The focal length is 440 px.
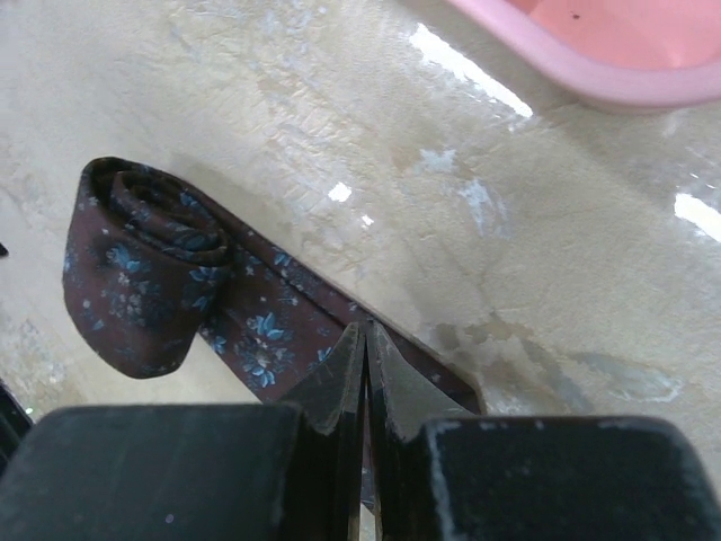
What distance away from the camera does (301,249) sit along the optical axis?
0.202 m

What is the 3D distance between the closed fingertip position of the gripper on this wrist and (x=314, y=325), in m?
0.049

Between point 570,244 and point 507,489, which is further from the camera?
point 570,244

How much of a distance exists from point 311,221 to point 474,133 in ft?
0.259

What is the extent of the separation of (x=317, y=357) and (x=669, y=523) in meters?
0.172

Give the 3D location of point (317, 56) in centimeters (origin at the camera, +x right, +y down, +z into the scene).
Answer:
(-2.2, -9.1, 18.2)

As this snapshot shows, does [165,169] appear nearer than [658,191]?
No

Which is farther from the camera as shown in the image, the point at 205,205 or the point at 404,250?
the point at 205,205

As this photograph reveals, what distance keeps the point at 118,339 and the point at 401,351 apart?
0.391 ft

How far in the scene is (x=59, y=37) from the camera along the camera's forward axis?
0.258m

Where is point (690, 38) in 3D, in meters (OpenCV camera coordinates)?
(0.092, -0.068, 0.125)

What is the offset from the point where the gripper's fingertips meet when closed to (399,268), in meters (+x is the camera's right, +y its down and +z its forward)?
(0.014, -0.021, 0.031)

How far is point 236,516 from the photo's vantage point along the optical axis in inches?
1.14

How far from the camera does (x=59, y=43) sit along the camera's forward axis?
259 millimetres

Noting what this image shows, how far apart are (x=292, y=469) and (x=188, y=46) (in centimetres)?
23.3

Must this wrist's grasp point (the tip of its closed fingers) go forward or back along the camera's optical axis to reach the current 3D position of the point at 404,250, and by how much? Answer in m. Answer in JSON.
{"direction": "forward", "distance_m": 0.029}

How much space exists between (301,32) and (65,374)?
0.960ft

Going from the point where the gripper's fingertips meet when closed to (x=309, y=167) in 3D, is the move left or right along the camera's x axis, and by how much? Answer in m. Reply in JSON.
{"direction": "left", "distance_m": 0.025}

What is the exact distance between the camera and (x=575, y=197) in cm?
14.7

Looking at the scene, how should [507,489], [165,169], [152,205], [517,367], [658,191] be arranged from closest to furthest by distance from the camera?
1. [507,489]
2. [658,191]
3. [517,367]
4. [152,205]
5. [165,169]

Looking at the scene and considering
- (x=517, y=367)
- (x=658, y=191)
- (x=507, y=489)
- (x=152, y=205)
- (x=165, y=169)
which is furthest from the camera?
(x=165, y=169)

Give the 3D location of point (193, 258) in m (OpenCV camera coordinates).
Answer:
(-0.071, -0.008, 0.177)

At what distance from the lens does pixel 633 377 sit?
0.147m

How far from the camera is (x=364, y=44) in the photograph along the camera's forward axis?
0.562 ft

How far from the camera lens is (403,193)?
175 millimetres

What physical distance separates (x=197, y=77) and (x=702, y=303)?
0.747ft

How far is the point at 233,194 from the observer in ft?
0.706
